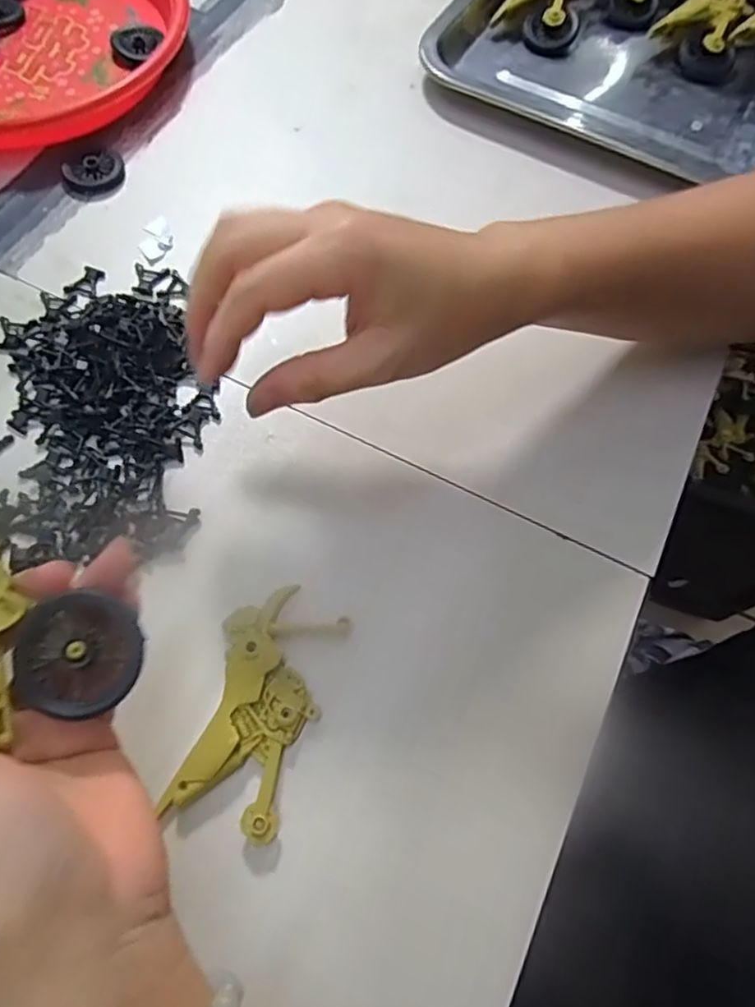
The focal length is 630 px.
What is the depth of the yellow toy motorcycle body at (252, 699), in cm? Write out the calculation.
Opposite edges: (338, 619), (256, 846)
Physical span ≈ 9.9 cm
Span in the image = √((338 − 256)² + (846 − 619)²) = 241 px
Distance from the camera = focal length × physical span / span in the image = 630 × 9.9 / 241 = 25.9 cm
